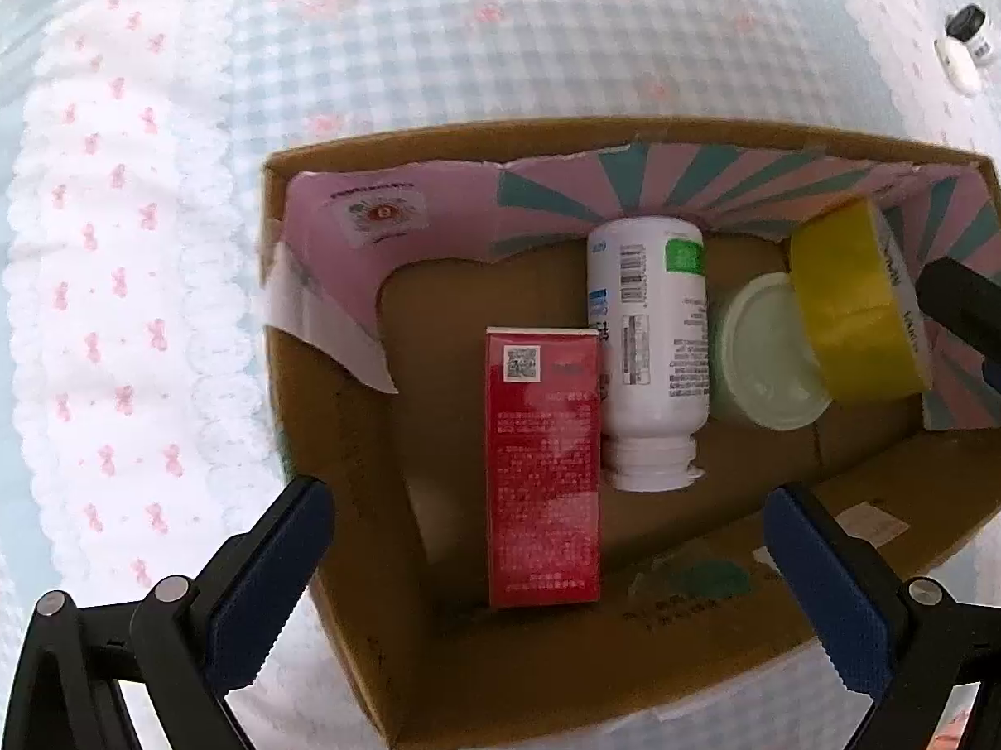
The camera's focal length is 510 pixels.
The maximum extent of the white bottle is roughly 100 millimetres.
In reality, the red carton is 40 millimetres wide.
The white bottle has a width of 40 millimetres.
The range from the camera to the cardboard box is 141 millimetres.
